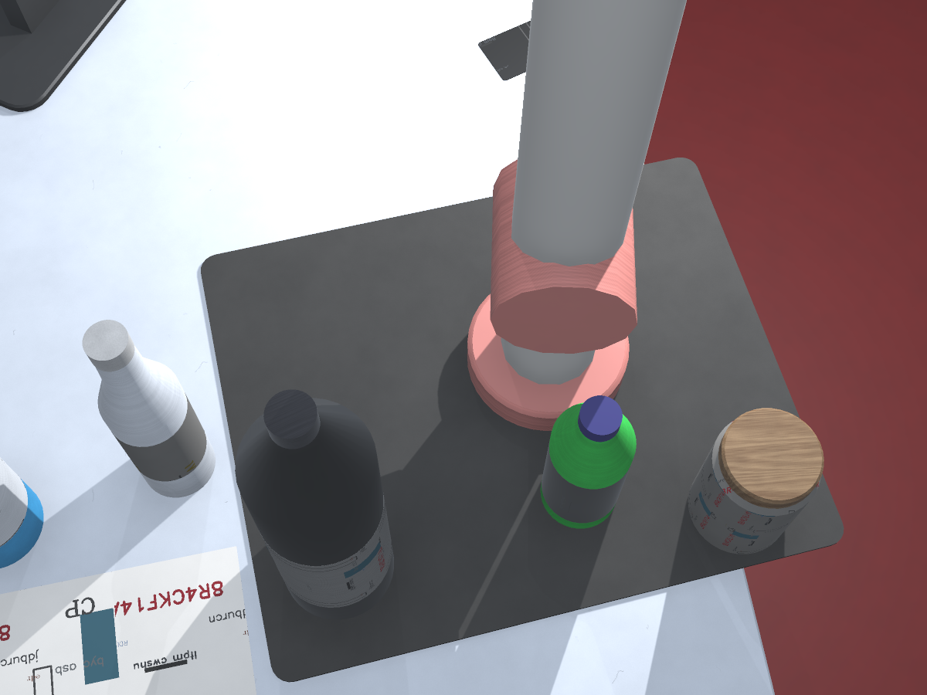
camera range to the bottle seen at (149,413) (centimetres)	83.0
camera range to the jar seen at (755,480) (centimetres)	84.0
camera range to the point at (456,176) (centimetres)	110.5
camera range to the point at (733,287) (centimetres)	105.1
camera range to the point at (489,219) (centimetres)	108.1
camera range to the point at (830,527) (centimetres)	95.5
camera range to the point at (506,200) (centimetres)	84.3
